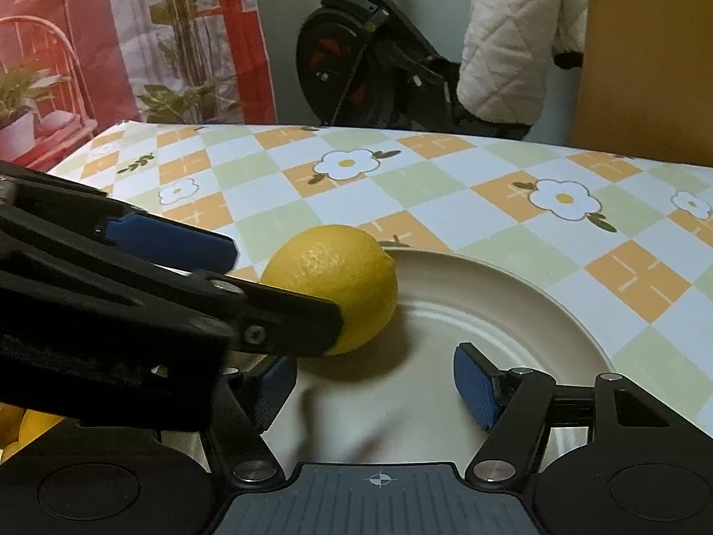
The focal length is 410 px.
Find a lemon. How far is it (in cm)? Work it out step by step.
Location: (334, 262)
Edges: (294, 236), (381, 329)
Size in the image = sqrt((381 - 294)^2 + (329 - 236)^2) = 127 px
True size: about 5.4 cm
Distance from the camera = focal length * true size / size in the image = 410 * 5.4 / 127 = 17.4 cm
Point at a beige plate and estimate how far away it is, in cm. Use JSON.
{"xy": [383, 403], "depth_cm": 16.6}
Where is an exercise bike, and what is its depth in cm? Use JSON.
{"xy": [368, 68], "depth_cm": 108.6}
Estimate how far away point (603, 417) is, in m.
0.07
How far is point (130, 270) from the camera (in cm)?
6.6
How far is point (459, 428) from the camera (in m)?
0.15
